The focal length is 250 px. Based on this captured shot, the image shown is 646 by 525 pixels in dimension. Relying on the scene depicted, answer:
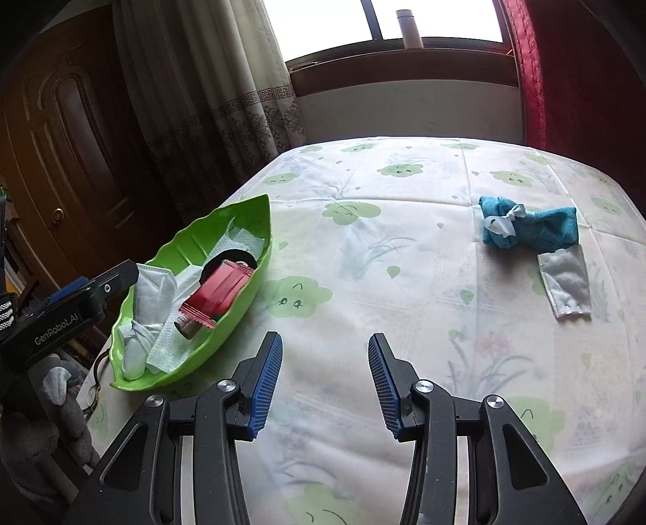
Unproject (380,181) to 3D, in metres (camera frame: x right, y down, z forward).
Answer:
(0.076, -0.123, 0.308)

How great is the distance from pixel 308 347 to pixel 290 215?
183 mm

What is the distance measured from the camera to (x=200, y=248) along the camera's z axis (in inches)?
11.13

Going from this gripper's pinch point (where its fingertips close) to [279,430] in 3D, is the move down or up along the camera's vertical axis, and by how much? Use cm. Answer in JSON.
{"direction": "down", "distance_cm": 6.3}

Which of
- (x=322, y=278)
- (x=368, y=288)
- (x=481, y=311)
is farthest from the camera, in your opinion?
(x=322, y=278)

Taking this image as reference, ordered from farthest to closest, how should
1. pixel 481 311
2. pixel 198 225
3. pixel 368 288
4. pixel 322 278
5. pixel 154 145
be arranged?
pixel 154 145 → pixel 198 225 → pixel 322 278 → pixel 368 288 → pixel 481 311

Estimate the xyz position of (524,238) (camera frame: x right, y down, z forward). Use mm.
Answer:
(175, -31, 163)

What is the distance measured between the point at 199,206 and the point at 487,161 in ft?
3.862

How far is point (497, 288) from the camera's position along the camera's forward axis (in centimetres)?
16.1

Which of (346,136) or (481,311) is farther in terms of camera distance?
(346,136)

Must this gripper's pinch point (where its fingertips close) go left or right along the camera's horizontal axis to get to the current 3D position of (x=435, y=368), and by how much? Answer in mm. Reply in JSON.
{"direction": "right", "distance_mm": 70}

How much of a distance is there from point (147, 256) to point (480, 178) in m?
1.412

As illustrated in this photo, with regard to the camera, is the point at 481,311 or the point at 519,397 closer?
the point at 519,397

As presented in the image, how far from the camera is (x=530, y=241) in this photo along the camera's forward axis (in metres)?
0.161

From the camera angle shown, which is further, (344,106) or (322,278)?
(344,106)

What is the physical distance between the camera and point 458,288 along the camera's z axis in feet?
0.567

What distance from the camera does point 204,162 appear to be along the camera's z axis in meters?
0.915

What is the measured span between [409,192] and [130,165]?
1.322 meters

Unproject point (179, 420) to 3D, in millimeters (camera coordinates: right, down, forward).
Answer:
(-48, 48, 61)

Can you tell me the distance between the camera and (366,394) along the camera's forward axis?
0.140 m

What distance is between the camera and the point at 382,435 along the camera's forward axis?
0.119 meters

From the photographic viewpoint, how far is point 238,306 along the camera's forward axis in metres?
0.167

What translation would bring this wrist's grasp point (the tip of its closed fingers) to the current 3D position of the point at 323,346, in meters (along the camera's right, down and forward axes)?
(-0.002, 0.015, 0.042)

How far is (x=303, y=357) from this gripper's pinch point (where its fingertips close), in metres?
0.048

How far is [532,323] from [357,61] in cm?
88.1

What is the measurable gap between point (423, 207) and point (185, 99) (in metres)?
1.041

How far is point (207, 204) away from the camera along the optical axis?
1.070 m
